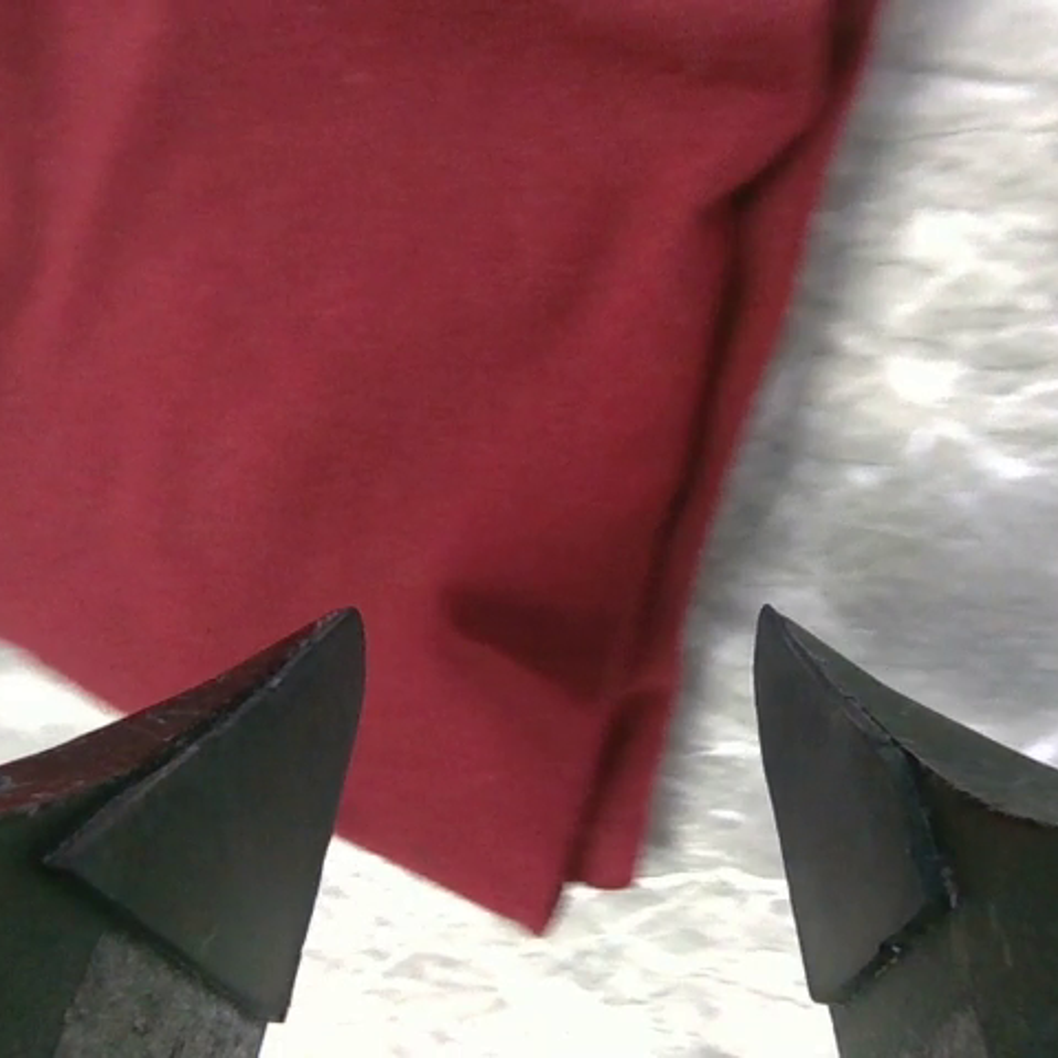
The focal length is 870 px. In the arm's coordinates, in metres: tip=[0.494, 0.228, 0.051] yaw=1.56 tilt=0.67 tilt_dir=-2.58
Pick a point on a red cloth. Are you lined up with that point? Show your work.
Red cloth: at (283, 314)
Where the gripper would land if lowered vertically: (591, 598)
Error right in the picture: about -0.063 m
Error up in the picture: about 0.050 m
Picture right, in the arm's axes = (cos(yaw), sin(yaw)) = (cos(1.56), sin(1.56)) = (0.011, 1.000)
Picture up, in the arm's axes = (-sin(yaw), cos(yaw)) = (-1.000, 0.011)
Move = error right * picture right + error up * picture up = -0.063 * (0.011, 1.000) + 0.050 * (-1.000, 0.011) = (-0.051, -0.062) m
New position = tip + move = (0.494, 0.228) + (-0.051, -0.062) = (0.443, 0.166) m
Length of the move = sqrt((-0.051)^2 + (-0.062)^2) = 0.080 m
Lined up (within 0.02 m)? 0.080 >= 0.02, so no
